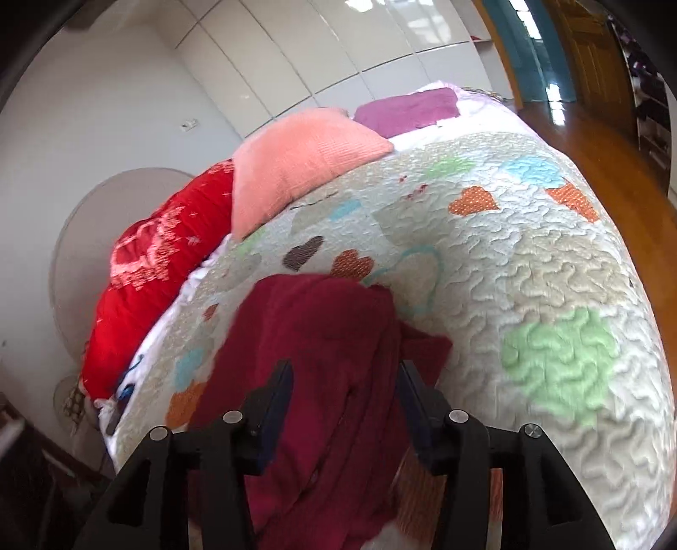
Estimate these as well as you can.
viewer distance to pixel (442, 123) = 48.5 cm
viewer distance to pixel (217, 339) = 37.0 cm
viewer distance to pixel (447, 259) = 23.9 cm
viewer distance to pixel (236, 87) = 152.2 cm
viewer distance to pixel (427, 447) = 6.8 cm
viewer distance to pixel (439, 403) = 8.0 cm
